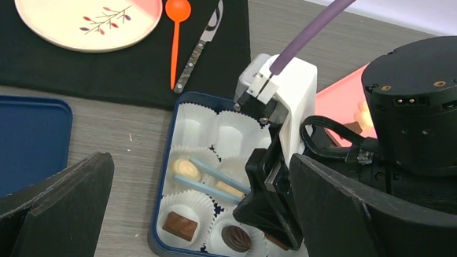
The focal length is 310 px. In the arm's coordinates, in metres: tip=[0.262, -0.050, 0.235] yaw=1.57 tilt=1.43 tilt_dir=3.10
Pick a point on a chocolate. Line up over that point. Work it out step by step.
Chocolate: pixel (181, 227)
Going straight down, the gripper lands at: (159, 234)
Gap right in the image ≈ 0.026 m
Gap up in the image ≈ 0.015 m
Image right, in the arm's axes = (cos(yaw), sin(yaw)) = (cos(1.57), sin(1.57)) = (0.001, 1.000)
Image up, in the arm's axes = (-sin(yaw), cos(yaw)) = (-1.000, 0.001)
Move = gap right × image right + gap up × image up = 0.026 × (0.001, 1.000) + 0.015 × (-1.000, 0.001) = (-0.015, 0.026) m
Goal = tip + move = (0.262, -0.050) + (-0.015, 0.026) = (0.247, -0.024) m
Distance to move = √((-0.015)² + 0.026²) = 0.030 m
Lined up before moving (within 0.02 m)? 0.030 ≥ 0.02, so no
